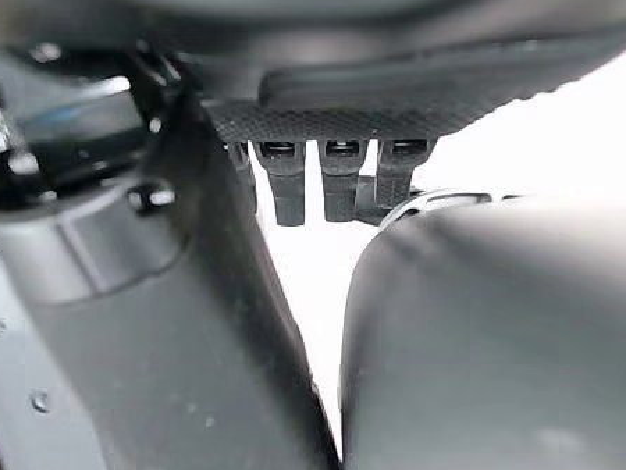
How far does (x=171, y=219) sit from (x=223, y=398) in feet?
0.10

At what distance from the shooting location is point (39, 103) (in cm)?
4.8

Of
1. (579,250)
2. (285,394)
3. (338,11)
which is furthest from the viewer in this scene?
(579,250)

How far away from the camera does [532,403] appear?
79 mm

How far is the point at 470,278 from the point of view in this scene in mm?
89

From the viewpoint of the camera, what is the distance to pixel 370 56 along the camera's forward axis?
0.172 feet

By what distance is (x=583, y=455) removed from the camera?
0.07 meters

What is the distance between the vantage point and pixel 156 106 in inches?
2.03

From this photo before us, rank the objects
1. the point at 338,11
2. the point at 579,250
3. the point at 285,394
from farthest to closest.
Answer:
the point at 579,250
the point at 285,394
the point at 338,11

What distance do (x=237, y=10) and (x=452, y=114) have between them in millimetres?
42

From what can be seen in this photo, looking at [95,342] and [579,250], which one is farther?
[579,250]

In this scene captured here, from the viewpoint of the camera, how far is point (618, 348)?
81 mm

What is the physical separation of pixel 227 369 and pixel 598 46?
64 mm

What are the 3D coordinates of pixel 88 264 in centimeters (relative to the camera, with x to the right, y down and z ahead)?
(-2.6, 0.3, 4.7)

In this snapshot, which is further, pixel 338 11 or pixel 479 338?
pixel 479 338

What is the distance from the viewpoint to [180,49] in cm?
5.0

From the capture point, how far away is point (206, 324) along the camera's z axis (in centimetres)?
5.5

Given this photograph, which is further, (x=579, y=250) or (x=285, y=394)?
(x=579, y=250)

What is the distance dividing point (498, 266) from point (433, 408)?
0.03 meters

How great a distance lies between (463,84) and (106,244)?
50 mm

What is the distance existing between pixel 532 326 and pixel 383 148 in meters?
0.07

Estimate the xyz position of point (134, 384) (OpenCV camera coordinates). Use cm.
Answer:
(-2.5, 2.1, 5.6)

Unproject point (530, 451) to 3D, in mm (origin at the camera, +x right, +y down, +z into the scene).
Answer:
(39, 39, 74)
